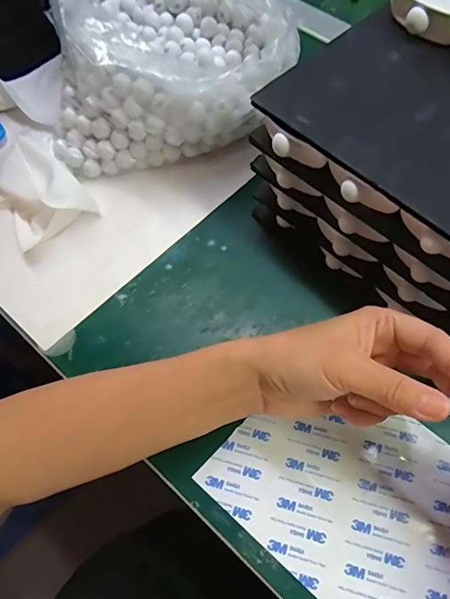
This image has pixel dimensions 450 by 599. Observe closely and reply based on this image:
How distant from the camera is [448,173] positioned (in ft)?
0.875

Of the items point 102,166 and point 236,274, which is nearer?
point 236,274

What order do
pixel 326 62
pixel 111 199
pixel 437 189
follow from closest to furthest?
1. pixel 437 189
2. pixel 326 62
3. pixel 111 199

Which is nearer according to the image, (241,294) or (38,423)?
(38,423)

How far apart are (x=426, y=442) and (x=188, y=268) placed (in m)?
0.236

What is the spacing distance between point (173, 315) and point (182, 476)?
0.430 ft

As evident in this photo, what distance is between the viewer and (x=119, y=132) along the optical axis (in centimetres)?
42.7

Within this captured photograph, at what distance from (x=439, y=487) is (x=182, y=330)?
22.3cm

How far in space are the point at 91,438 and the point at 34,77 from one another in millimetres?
428

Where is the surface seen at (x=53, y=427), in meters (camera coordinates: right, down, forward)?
(-0.105, 0.082, 0.272)

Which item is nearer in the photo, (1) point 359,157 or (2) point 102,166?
(1) point 359,157

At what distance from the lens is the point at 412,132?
0.950 ft

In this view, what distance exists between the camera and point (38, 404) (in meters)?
0.284

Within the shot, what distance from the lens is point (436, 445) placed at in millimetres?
286

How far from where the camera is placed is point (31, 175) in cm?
43.1

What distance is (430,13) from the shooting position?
1.068ft

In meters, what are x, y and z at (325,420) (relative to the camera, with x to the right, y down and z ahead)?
(0.074, 0.090, 0.304)

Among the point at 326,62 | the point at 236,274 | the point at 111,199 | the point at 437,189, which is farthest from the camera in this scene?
the point at 111,199

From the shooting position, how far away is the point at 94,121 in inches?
16.99

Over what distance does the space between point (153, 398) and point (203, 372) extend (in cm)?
3.6

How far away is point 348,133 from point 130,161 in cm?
22.6

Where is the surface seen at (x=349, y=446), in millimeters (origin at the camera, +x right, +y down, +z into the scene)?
(89, 106, 293)

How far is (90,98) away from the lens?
428 millimetres
